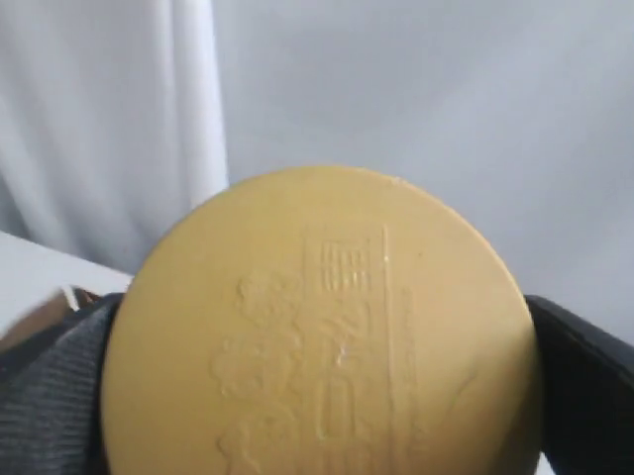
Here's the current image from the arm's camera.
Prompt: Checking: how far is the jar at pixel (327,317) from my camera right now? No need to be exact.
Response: About 3 inches

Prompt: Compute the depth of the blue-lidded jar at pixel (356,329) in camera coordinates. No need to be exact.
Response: I can't tell, because I don't see any blue-lidded jar.

